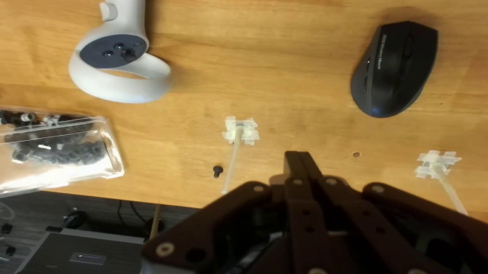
- the mouse at (392, 71) grasp width: 6.1 cm.
- the mouse at (392, 71) depth (from camera): 25.9 cm.
